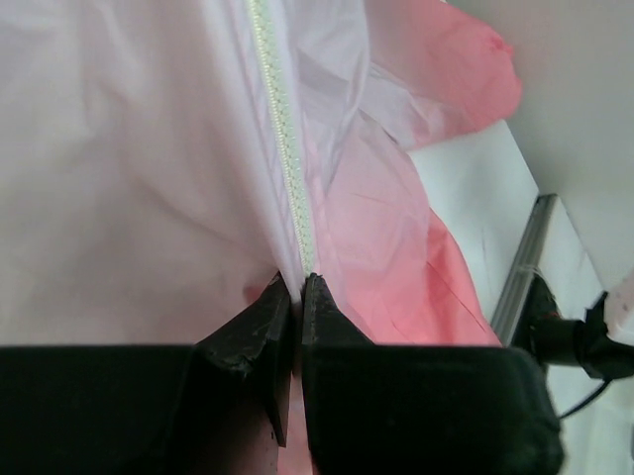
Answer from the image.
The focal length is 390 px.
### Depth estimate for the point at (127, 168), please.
Approximately 8.7 in.

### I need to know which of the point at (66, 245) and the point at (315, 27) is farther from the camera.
That's the point at (315, 27).

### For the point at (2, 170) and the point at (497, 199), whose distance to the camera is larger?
The point at (497, 199) sits farther back.

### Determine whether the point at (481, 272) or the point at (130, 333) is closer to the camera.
Looks like the point at (130, 333).

